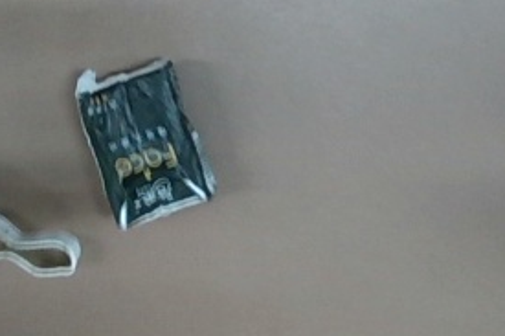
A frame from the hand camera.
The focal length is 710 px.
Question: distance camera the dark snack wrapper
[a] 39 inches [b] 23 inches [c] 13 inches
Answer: c

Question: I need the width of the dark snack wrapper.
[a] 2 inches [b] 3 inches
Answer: a

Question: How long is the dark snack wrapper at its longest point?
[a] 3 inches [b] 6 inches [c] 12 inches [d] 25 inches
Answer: a

